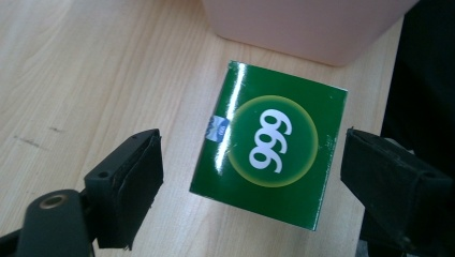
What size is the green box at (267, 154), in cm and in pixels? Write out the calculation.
Actual span ≈ 8.2 cm
Edges: (252, 210), (290, 75)
Span in pixels = sqrt((290 - 252)^2 + (210 - 75)^2) = 140 px
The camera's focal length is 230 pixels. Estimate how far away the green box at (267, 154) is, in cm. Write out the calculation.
Depth = focal length * actual span / span in pixels = 230 * 8.2 / 140 = 13.5 cm
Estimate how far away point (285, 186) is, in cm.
13.1
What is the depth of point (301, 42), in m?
0.20
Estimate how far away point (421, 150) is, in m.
0.26
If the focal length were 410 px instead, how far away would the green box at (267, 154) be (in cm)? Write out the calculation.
Depth = focal length * actual span / span in pixels = 410 * 8.2 / 140 = 24.0 cm
